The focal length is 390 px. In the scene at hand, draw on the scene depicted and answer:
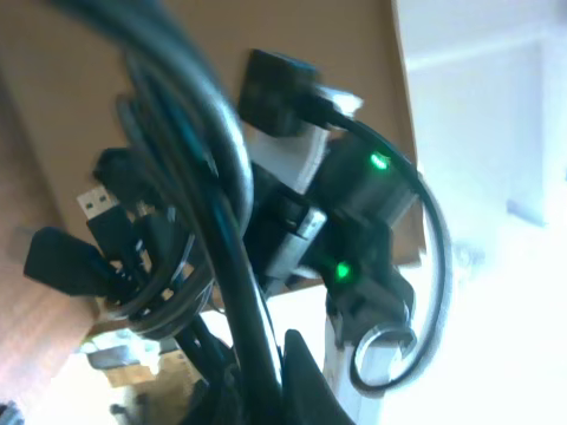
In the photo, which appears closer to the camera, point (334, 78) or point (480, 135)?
point (334, 78)

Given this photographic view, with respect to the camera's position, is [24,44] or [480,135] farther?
[480,135]

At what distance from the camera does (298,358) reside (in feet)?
0.248

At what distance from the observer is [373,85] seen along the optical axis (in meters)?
0.822

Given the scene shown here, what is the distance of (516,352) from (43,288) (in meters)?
3.036

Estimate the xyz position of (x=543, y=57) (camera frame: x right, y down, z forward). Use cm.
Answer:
(146.8, -87.6, 216.0)

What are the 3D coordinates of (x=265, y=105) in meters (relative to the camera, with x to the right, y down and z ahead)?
(-0.011, -0.061, 0.220)

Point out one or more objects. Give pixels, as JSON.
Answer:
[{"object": "cables", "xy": [216, 177]}]

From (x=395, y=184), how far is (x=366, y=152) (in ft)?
0.112

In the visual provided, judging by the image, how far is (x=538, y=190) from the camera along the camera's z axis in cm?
242.6

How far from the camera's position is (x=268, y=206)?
225mm

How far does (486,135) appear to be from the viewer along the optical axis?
2.293 m

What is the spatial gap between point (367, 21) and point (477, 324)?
2486 mm

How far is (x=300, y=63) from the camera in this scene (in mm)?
219

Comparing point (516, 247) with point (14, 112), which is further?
point (516, 247)

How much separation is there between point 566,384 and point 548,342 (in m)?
0.376

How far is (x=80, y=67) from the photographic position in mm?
767

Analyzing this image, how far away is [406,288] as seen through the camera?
0.309 meters
